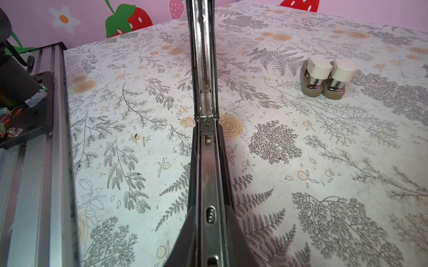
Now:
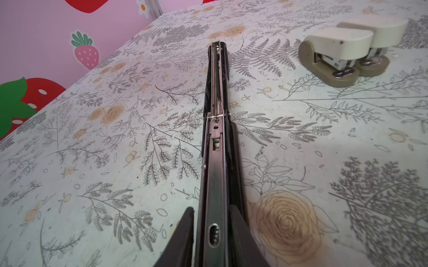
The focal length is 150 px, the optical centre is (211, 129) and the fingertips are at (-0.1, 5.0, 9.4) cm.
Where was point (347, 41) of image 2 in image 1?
[316, 65]
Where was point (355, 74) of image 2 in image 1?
[318, 91]
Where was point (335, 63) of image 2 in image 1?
[310, 79]
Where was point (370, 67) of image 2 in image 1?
[331, 92]
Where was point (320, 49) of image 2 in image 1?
[308, 67]
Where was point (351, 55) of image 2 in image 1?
[315, 75]
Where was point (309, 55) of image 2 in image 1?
[303, 70]
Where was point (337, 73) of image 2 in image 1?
[309, 86]
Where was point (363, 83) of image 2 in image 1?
[321, 99]
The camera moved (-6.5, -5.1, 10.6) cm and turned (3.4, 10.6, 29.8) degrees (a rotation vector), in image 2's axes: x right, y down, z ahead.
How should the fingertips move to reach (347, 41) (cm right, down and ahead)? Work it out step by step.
In image 1: (316, 65)
Lens distortion: small
With the camera's turn undone = (316, 65) rotated by (-3.4, -10.6, -29.8) degrees = (241, 47)
Shift in x = 241 - 347 = -106 px
Pixels from centre = 241 - 211 = 30 px
Depth = (focal length × move right - pixels from centre × move ahead) / shift = (150 × (-6.5) - 30 × 10.6) / (-106) = (-975 - 318) / (-106) = -1293 / (-106) = 12.2 cm
Right of the camera ≈ 11.1 cm
Down from the camera ≈ -6.8 cm
From the fingertips = (right, down, depth) - fingertips = (11.1, -6.8, 12.2) - (-0.1, 5.0, 9.4) = (11.2, -11.8, 2.8) cm
Between the fingers? no
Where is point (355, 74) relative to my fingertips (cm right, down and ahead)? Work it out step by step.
In image 1: (318, 91)
Lens distortion: small
With the camera's turn undone = (318, 91) rotated by (-3.4, -10.6, -29.8) degrees = (254, 67)
Shift in x = 254 - 355 = -101 px
Pixels from centre = 254 - 211 = 43 px
Depth = (focal length × move right - pixels from centre × move ahead) / shift = (150 × (-6.5) - 43 × 10.6) / (-101) = (-975 - 455.8) / (-101) = -1430.8 / (-101) = 14.2 cm
Right of the camera ≈ 13.7 cm
Down from the camera ≈ -4.9 cm
From the fingertips = (right, down, depth) - fingertips = (13.7, -4.9, 14.2) - (-0.1, 5.0, 9.4) = (13.8, -9.9, 4.8) cm
Between the fingers? no
